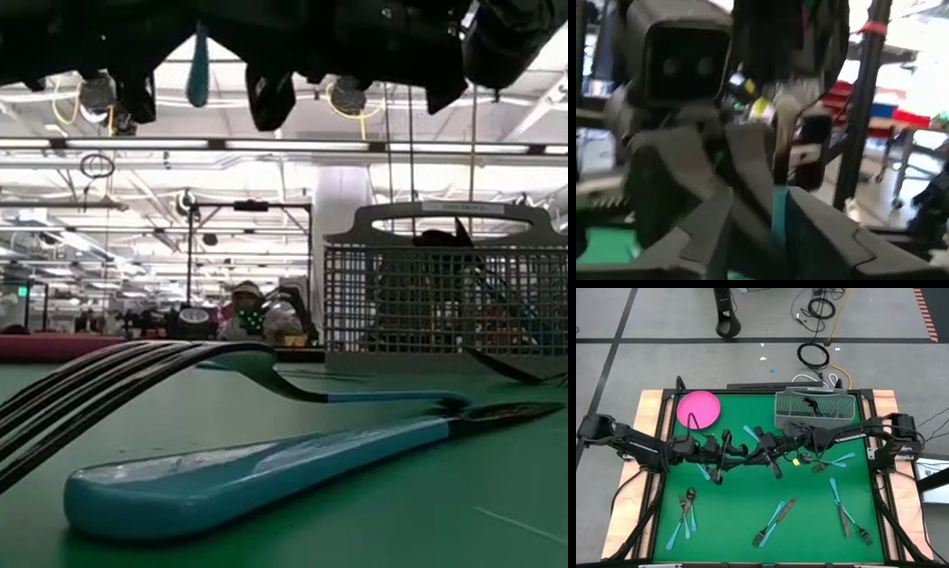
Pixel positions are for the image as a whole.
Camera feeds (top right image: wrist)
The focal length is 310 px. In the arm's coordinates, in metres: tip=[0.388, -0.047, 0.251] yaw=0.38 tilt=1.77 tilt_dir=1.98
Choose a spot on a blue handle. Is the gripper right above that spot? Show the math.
Blue handle: pixel (780, 223)
Going straight down, the gripper lands at: (761, 224)
Error right in the image ≈ 0.007 m
Error up in the image ≈ 0.001 m
Image right, in the arm's axes = (cos(yaw), sin(yaw)) = (cos(0.38), sin(0.38)) = (0.929, 0.371)
Image up, in the arm's axes = (-sin(yaw), cos(yaw)) = (-0.371, 0.929)
Move = error right · image right + error up · image up = 0.007 · (0.929, 0.371) + 0.001 · (-0.371, 0.929) = (0.006, 0.004) m
Target = tip + move = (0.388, -0.047) + (0.006, 0.004) = (0.394, -0.043) m
Distance to move = √(0.006² + 0.004²) = 0.007 m
Lined up (within 0.02 m)? 0.007 < 0.02, so yes
